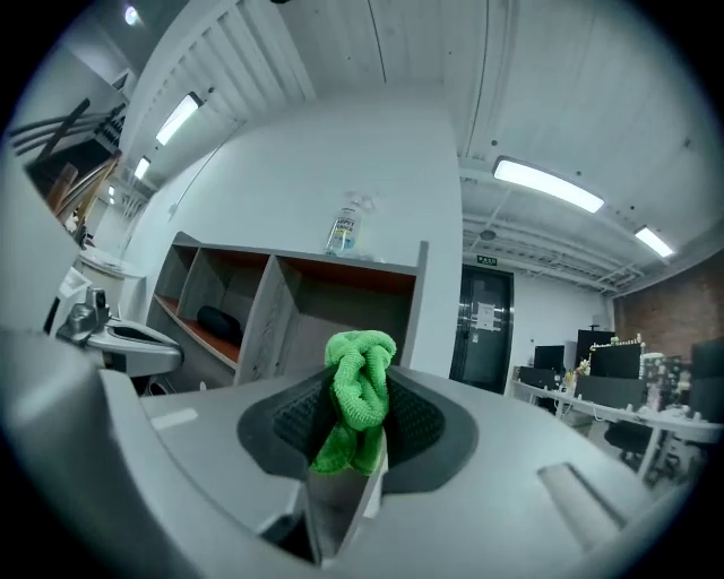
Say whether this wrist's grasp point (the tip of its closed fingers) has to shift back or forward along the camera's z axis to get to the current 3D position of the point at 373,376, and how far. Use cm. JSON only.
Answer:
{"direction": "back", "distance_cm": 2.4}

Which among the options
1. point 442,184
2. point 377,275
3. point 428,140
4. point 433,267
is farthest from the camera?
point 428,140

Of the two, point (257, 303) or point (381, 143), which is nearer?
point (257, 303)

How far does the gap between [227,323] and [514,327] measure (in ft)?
11.661

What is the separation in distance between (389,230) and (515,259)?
324.0 cm

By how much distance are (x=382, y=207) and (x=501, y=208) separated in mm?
2152

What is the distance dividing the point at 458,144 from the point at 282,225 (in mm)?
1778

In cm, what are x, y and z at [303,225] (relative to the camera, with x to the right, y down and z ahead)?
(-17.0, -16.9, 46.8)

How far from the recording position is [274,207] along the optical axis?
1.738 feet

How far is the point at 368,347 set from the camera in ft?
0.307

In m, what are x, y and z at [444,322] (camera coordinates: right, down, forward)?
(0.162, 0.078, 0.315)

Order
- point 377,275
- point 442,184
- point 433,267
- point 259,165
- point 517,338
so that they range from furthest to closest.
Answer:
1. point 517,338
2. point 259,165
3. point 442,184
4. point 433,267
5. point 377,275

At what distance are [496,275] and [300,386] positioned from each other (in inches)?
143.96

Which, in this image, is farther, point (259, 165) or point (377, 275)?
point (259, 165)

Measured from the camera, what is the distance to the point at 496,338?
2.389 m

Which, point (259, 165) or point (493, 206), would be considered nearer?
point (259, 165)

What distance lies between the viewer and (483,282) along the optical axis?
2751 mm

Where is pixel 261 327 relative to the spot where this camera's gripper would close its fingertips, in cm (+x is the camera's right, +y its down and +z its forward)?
(-17.4, 2.6, 17.1)

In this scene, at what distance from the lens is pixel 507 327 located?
238.3 centimetres

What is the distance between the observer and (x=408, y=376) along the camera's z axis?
83 millimetres

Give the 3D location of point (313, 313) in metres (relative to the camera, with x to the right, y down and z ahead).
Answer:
(-0.111, 0.070, 0.383)

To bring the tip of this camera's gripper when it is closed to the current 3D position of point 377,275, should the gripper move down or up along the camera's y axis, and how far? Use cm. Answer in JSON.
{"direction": "up", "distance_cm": 6.6}

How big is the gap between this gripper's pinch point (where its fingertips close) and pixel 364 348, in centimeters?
2.3

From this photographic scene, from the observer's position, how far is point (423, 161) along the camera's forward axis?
0.461m

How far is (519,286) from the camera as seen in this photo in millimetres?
2447

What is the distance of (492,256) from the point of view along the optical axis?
2413mm

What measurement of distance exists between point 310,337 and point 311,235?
0.877ft
